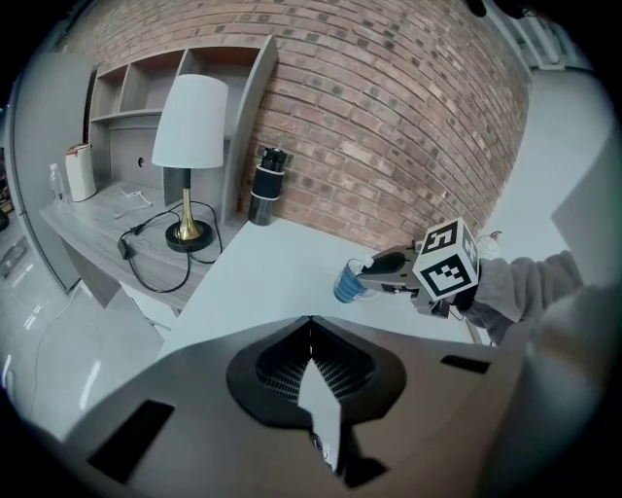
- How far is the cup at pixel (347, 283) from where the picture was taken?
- 0.309 m
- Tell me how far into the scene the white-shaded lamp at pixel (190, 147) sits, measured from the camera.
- 0.186 m
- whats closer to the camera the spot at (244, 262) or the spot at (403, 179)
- The spot at (244, 262)
